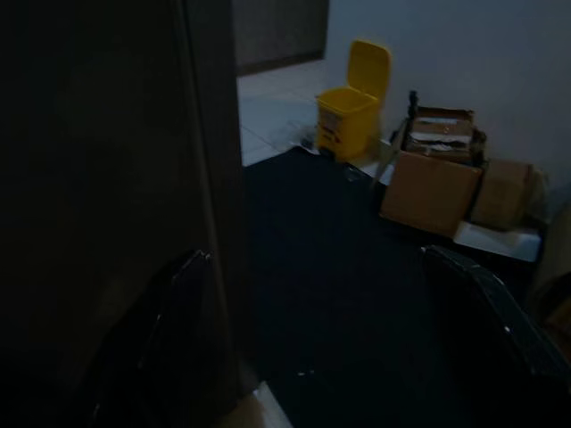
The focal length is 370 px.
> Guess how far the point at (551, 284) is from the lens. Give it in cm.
Approximately 87.6 cm.
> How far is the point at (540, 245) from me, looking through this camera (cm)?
109.3 cm or so.
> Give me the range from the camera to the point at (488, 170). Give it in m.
The camera is 1.140 m from the point at (488, 170).
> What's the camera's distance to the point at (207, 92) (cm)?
I'd estimate 42.6 cm.
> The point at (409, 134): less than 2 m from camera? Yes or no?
Yes
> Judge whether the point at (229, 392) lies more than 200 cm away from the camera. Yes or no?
No
